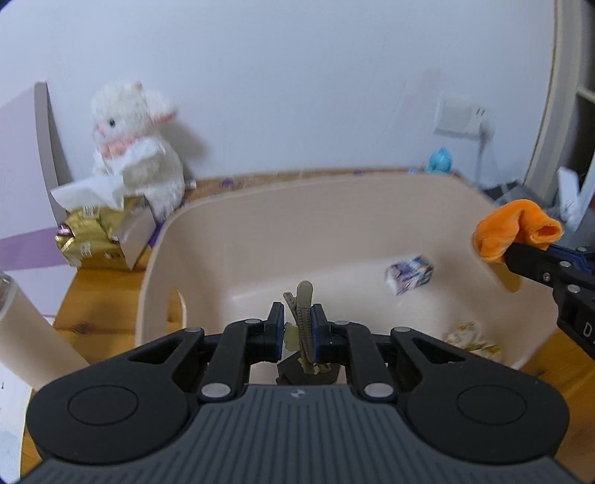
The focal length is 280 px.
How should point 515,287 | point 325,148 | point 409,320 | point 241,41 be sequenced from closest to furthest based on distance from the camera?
point 515,287, point 409,320, point 241,41, point 325,148

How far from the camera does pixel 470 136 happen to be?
49.2 centimetres

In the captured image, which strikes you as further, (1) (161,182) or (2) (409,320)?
(1) (161,182)

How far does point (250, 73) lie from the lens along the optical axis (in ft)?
1.248

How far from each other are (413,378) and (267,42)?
45.6cm

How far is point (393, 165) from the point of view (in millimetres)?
525

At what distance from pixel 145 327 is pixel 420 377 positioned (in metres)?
0.130

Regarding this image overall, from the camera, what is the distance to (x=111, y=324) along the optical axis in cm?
24.4

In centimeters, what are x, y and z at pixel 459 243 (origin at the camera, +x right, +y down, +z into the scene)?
(17.1, 0.2, 26.1)

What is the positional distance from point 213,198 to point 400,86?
1.336 ft

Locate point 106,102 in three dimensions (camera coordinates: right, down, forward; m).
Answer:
(-0.267, -0.194, 0.282)

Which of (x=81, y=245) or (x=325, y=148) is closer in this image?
(x=81, y=245)

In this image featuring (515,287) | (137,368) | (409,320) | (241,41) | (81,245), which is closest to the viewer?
(137,368)

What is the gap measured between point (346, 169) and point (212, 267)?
355mm

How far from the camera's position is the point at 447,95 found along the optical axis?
1.413 ft

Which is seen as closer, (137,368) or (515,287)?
(137,368)

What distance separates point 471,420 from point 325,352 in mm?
59

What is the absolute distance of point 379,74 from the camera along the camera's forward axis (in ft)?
1.321

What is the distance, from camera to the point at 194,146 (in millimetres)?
446

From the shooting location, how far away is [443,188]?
0.255 metres

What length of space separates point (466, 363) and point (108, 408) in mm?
93

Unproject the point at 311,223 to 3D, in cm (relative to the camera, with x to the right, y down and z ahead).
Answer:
(1.2, -1.6, 25.5)

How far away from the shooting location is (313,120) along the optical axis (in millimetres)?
448
